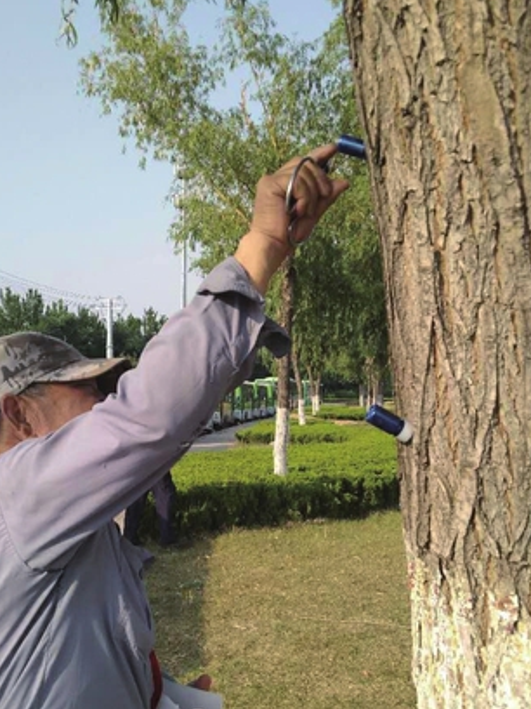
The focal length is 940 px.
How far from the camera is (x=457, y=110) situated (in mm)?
1638

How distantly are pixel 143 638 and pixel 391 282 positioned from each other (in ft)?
2.57

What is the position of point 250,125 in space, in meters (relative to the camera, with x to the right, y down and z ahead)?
(-0.23, -3.39, 14.33)

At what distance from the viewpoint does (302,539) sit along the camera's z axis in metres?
10.5

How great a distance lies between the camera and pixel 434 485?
170 centimetres

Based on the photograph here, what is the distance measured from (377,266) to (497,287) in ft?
51.6

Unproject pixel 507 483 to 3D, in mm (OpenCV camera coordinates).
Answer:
(419, 225, 1627)

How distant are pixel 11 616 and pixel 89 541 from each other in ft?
0.55

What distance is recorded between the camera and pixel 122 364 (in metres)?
1.68

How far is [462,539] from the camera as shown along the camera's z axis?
167cm

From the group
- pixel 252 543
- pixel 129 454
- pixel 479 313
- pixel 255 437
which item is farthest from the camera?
pixel 255 437

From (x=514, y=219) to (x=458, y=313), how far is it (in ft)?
0.59

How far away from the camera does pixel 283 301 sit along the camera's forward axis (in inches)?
579

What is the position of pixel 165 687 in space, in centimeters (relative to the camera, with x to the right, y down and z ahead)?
(-20, 67, 184)

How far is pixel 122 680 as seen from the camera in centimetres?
152

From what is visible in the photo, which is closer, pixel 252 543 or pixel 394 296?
pixel 394 296

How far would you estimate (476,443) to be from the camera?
1.64m

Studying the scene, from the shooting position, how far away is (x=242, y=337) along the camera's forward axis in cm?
138

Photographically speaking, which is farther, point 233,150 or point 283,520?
point 233,150

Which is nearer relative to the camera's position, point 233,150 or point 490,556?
point 490,556

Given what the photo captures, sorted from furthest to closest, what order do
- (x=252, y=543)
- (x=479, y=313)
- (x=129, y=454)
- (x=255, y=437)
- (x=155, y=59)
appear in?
(x=255, y=437)
(x=155, y=59)
(x=252, y=543)
(x=479, y=313)
(x=129, y=454)

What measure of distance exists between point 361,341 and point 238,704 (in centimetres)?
1548

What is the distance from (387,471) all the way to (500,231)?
1163 centimetres
